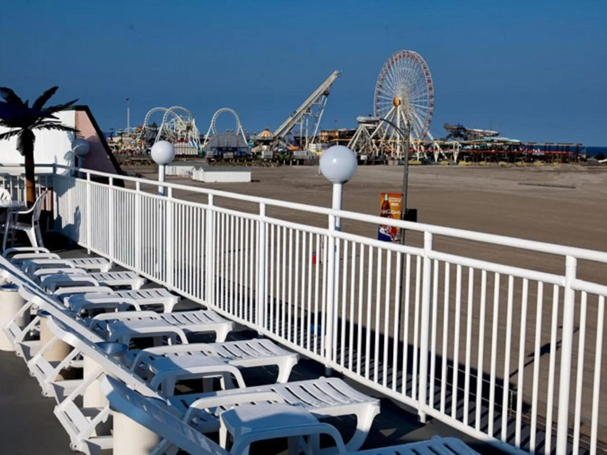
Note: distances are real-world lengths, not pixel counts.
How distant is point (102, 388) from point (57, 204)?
30.1 ft

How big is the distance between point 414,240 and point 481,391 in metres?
10.7

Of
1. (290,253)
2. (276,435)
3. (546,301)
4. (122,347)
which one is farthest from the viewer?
(546,301)

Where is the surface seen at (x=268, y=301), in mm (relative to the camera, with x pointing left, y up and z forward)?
(314, -665, 6932)

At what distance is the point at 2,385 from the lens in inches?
172

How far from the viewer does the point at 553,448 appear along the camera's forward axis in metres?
3.96

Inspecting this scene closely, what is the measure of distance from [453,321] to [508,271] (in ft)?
15.6

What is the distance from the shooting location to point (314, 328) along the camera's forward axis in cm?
495

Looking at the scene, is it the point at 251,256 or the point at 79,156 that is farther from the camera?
the point at 79,156

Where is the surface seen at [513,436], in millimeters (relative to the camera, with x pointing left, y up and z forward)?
(-1011, -1010, 3750)

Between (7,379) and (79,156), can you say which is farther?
(79,156)

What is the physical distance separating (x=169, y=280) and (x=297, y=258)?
2.09 meters

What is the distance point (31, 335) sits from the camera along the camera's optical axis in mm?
5069

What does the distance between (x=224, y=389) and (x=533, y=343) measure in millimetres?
4235

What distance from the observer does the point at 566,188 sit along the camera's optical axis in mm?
39758

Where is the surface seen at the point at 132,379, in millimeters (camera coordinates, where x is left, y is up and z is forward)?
(670, -594, 3008)

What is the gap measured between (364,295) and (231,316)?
161 inches

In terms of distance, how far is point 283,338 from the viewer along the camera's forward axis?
5166 mm

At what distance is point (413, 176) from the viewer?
51194mm

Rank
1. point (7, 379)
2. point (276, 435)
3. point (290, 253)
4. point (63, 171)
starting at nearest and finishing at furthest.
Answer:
point (276, 435) → point (7, 379) → point (290, 253) → point (63, 171)

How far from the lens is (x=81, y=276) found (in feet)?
20.4

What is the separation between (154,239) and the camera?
7.33 m

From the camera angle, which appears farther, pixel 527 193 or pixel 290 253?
pixel 527 193
